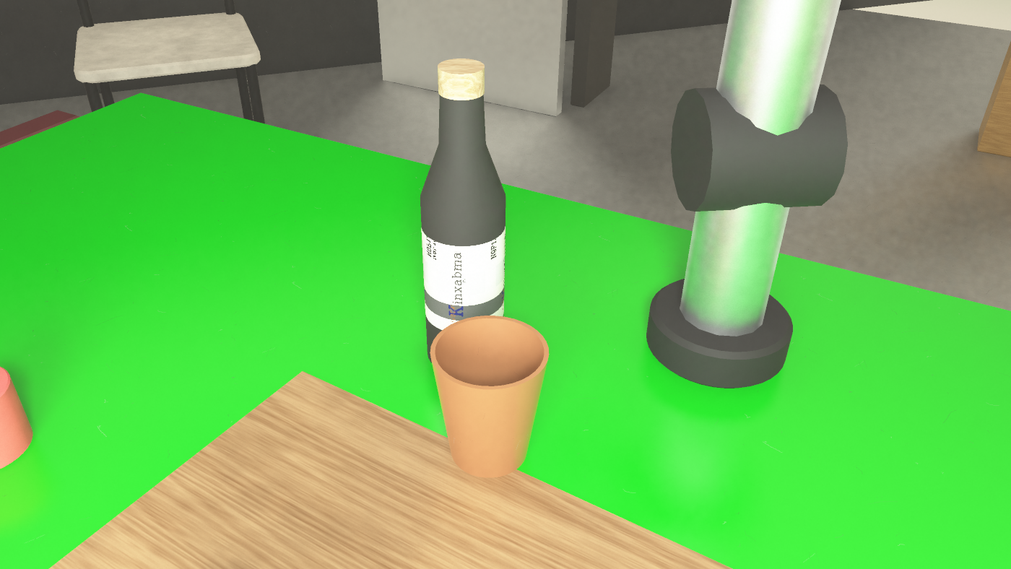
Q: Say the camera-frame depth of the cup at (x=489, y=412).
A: About 0.498 m
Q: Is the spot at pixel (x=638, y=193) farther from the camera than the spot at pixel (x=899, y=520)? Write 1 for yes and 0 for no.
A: 1
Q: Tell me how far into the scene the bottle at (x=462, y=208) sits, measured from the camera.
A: About 0.550 m
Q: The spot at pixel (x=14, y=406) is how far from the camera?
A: About 0.540 m
